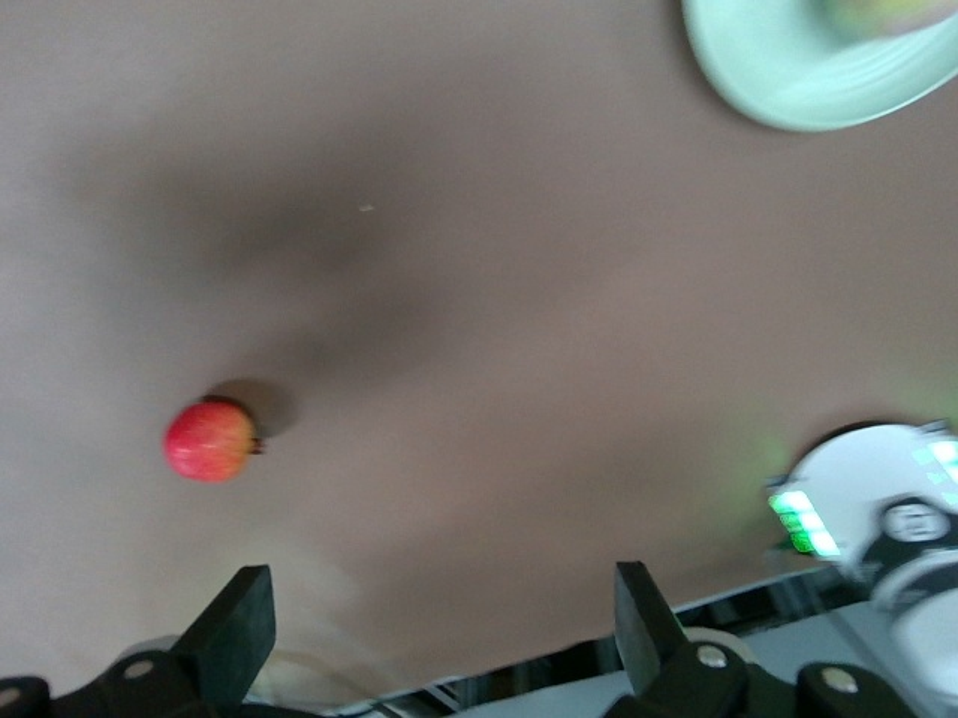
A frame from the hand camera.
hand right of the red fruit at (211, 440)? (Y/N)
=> Y
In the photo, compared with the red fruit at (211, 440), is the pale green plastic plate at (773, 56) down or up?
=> Up
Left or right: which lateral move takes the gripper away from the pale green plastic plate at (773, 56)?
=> Left
